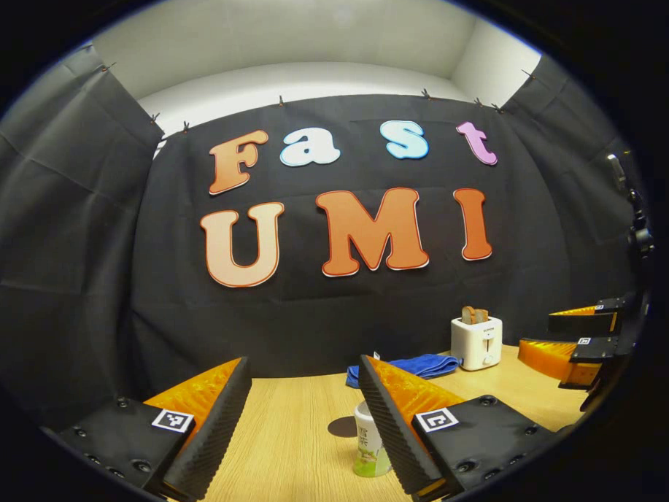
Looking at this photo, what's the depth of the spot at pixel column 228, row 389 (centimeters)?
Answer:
Approximately 8.9 centimeters
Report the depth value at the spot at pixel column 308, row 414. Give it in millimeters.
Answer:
Approximately 443 millimeters
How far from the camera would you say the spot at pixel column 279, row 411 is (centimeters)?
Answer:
Approximately 45.7 centimeters
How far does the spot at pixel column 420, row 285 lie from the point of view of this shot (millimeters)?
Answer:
Approximately 764 millimeters
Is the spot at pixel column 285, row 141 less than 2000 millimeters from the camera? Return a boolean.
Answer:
True
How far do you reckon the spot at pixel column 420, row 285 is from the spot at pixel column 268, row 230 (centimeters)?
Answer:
Approximately 57.8 centimeters
